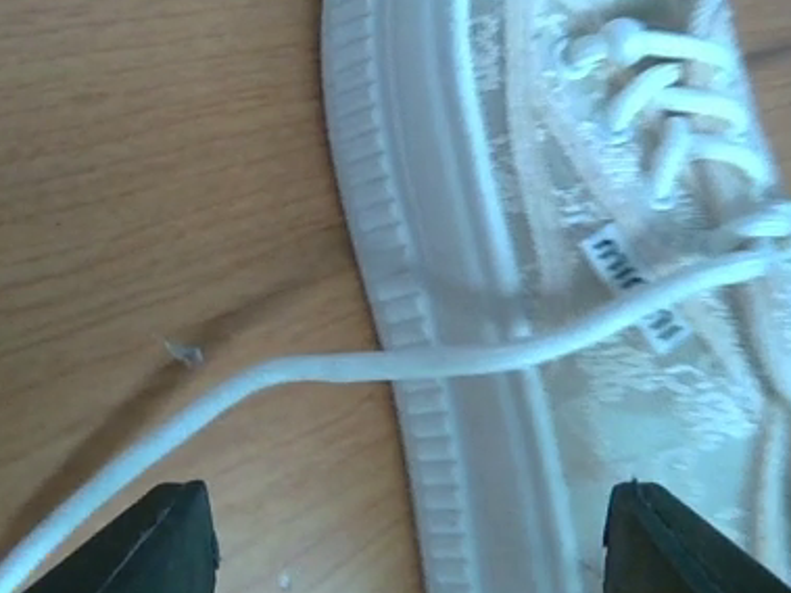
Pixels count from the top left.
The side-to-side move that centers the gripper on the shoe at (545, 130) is 26 mm to the right.
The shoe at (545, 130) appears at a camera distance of 156 mm.
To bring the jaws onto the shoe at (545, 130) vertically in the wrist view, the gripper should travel 25 mm up.
